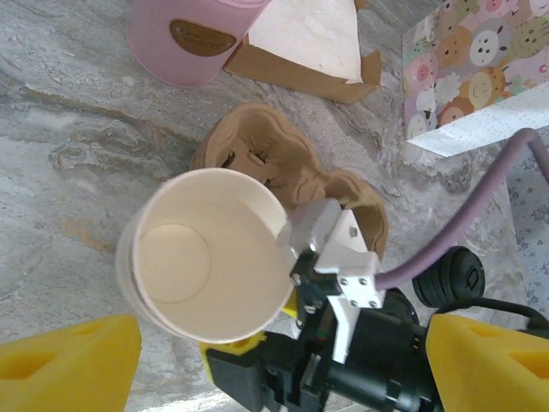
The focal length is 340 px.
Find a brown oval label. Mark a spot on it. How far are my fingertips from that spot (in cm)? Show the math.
Where the fingertips would meet: at (283, 333), depth ≈ 9.3 cm
Brown oval label: at (201, 40), depth ≈ 29.1 cm
Ahead = object depth − fingertip depth = 29.1 − 9.3 = 19.8 cm
Right of the fingertips ≈ -6.9 cm
Down from the fingertips ≈ -17.9 cm
Distance = √(ahead² + right² + down²) = √(19.8² + (-6.9)² + (-17.9)²) = 27.6 cm
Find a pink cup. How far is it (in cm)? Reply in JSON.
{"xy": [182, 40], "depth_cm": 29.3}
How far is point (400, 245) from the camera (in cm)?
50.3
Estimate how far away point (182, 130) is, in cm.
35.7
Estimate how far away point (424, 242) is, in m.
0.53
